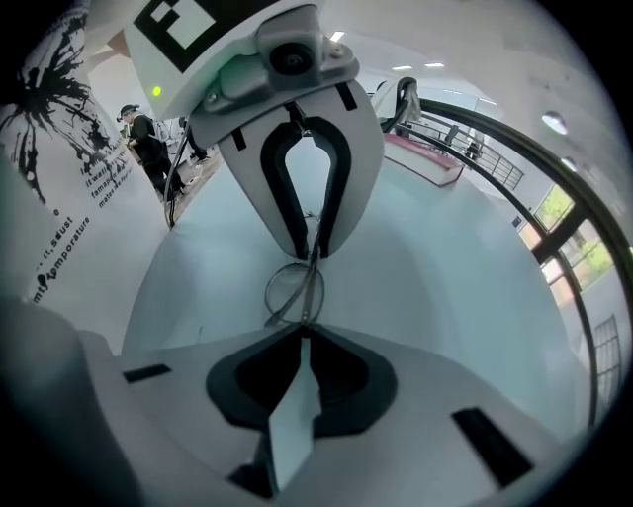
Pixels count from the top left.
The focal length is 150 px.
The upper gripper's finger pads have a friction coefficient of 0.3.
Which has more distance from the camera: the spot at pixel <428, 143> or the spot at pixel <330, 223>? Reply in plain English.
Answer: Comparing how far the spot at pixel <330, 223> and the spot at pixel <428, 143> are from the camera, the farther is the spot at pixel <428, 143>.
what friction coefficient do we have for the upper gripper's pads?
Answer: 0.3
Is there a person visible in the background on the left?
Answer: Yes, someone in dark clothes and a cap is back there.
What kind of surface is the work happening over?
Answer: A plain, smooth, pale blue-white tabletop.
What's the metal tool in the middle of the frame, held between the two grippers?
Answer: a pair of scissors
